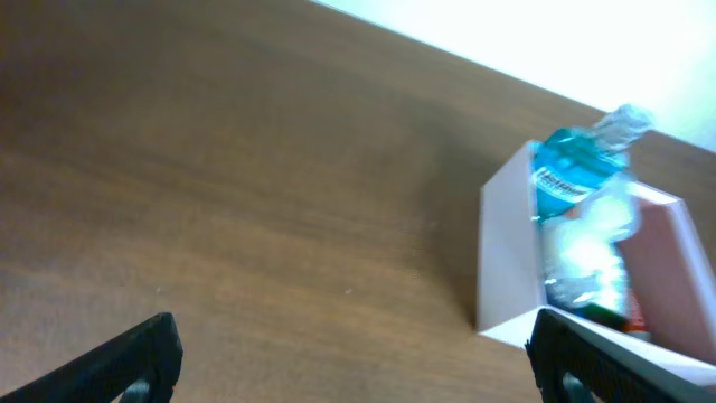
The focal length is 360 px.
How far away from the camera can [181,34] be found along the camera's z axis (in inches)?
18.23

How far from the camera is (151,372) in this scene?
8.3cm

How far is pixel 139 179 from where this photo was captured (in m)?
0.34

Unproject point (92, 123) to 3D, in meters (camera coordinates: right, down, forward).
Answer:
(-0.265, -0.078, 0.357)

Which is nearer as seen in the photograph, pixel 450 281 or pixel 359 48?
pixel 450 281

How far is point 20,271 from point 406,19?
586 mm

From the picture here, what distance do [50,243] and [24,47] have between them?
0.807 feet

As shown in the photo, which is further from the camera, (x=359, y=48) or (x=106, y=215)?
(x=359, y=48)

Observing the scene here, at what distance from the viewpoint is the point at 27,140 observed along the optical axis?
32.8 cm

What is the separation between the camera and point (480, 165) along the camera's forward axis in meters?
0.49

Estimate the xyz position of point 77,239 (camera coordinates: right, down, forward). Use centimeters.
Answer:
(-23.1, 3.0, 29.5)

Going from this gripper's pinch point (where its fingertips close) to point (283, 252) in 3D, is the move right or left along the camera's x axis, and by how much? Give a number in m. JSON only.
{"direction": "left", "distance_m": 0.070}

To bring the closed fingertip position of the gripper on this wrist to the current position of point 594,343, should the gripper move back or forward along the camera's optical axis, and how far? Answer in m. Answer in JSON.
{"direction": "back", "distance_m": 0.022}

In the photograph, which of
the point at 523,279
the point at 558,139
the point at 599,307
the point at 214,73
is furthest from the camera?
the point at 214,73

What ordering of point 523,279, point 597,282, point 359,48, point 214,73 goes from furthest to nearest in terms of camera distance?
point 359,48, point 214,73, point 523,279, point 597,282

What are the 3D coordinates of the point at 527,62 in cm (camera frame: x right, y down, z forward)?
(28.9, -24.0, 62.0)

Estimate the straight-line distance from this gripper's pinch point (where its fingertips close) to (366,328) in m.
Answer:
0.24

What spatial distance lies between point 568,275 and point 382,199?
19.6 cm

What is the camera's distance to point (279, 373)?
0.28 metres

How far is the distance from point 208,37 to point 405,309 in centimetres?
42.0

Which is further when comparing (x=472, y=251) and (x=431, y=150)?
(x=431, y=150)

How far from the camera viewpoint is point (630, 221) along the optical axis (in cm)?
24.5

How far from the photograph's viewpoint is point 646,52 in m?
0.57

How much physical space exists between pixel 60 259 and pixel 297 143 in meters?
0.24

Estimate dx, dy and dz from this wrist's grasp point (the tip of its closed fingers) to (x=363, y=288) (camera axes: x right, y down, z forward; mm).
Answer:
(5, 47, 247)

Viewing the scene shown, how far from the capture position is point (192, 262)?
1.022 ft

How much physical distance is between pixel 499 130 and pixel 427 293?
304 millimetres
